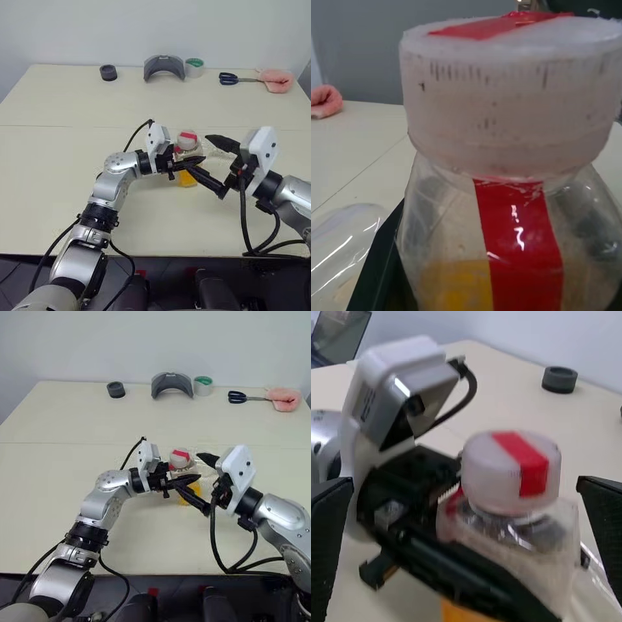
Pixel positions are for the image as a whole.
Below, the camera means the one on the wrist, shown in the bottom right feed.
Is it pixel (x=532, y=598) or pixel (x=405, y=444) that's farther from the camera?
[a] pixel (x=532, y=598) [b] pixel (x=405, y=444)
[b] pixel (x=405, y=444)
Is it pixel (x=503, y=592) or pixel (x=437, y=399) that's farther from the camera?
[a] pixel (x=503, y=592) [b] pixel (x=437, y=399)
[b] pixel (x=437, y=399)
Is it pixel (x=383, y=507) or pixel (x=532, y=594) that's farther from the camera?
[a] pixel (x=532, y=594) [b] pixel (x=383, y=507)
[b] pixel (x=383, y=507)
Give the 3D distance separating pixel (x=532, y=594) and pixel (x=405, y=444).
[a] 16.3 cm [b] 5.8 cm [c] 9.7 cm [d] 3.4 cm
[c] 9.7 cm
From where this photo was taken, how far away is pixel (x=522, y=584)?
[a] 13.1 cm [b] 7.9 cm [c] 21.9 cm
[a] 13.1 cm
